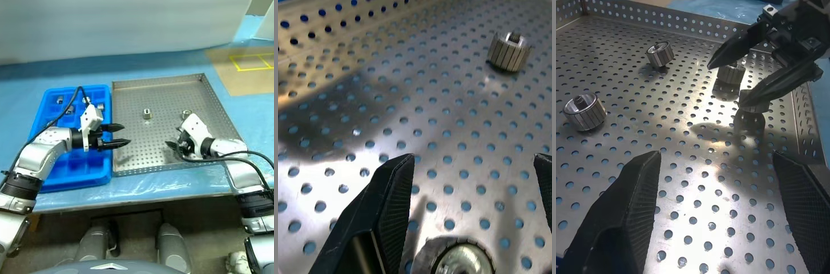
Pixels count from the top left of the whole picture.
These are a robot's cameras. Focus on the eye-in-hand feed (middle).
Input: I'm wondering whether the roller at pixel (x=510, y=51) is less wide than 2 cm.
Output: No
